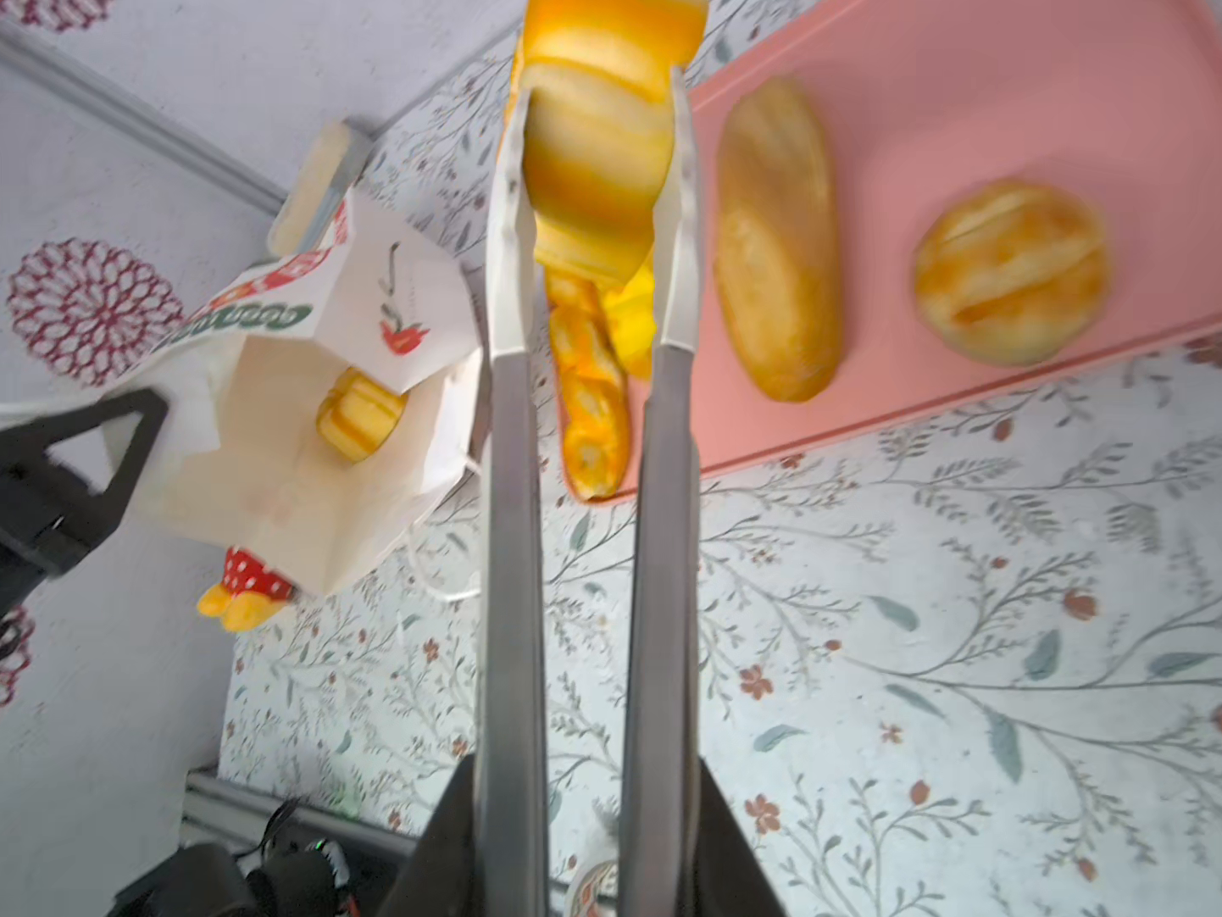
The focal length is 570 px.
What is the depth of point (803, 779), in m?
0.301
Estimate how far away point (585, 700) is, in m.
0.387
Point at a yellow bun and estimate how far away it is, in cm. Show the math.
Pixel: (1011, 266)
Edges: (951, 209), (1078, 335)
Size in the image = sqrt((1078 - 951)^2 + (335 - 209)^2) = 179 px
Real size ≈ 7.6 cm
Depth = focal length * real size / size in the image = 570 * 7.6 / 179 = 24.2 cm
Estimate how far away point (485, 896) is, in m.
0.066
